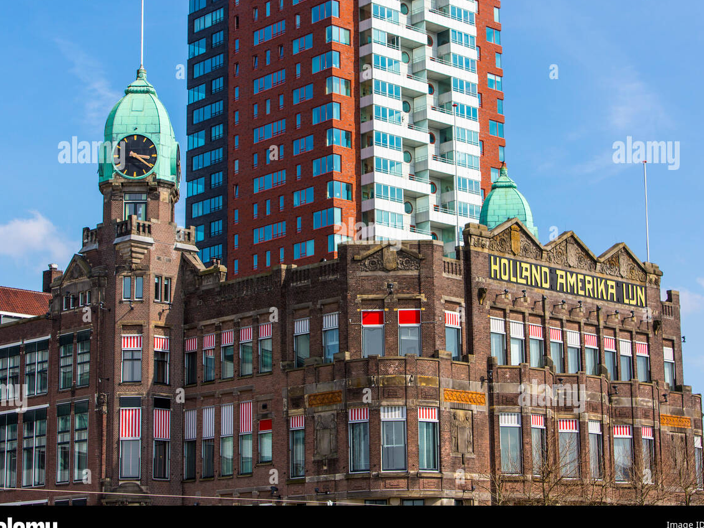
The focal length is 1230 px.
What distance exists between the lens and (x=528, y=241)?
78.1m

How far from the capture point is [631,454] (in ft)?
260

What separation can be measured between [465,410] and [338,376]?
25.2ft

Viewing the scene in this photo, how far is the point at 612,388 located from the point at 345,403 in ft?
64.6

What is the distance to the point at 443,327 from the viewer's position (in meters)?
71.9

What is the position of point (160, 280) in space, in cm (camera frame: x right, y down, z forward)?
(-1243, 107, 8011)

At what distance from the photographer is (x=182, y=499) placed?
255 feet

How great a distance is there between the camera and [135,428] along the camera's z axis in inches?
3044

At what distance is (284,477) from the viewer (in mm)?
73064

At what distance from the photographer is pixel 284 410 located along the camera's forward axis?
73813 millimetres

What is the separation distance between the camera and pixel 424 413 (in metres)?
69.5

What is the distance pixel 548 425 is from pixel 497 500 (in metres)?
7.19

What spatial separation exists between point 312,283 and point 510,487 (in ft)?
55.1

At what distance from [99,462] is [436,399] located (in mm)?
21974

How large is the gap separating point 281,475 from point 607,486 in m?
20.3

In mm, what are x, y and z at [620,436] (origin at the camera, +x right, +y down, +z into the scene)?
(17345, 11129, 79226)

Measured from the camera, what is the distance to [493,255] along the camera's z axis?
249ft

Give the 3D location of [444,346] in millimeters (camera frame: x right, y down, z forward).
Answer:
(5431, 4830, 71876)
